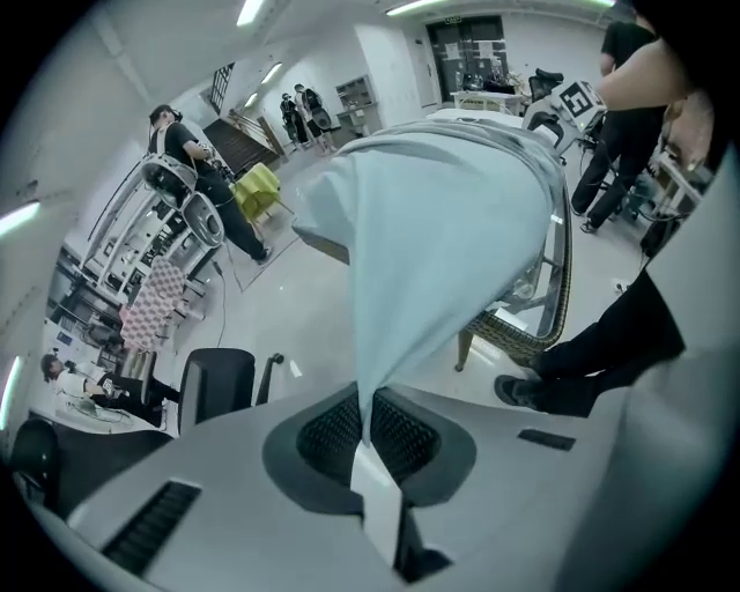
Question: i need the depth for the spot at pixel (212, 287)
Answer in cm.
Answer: 186

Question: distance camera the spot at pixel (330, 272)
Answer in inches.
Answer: 51

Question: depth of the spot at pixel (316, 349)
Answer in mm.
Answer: 1011

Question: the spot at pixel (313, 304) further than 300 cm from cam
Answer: no

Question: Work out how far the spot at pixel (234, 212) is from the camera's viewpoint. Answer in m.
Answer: 1.24

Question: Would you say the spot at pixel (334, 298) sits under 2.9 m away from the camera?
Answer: yes

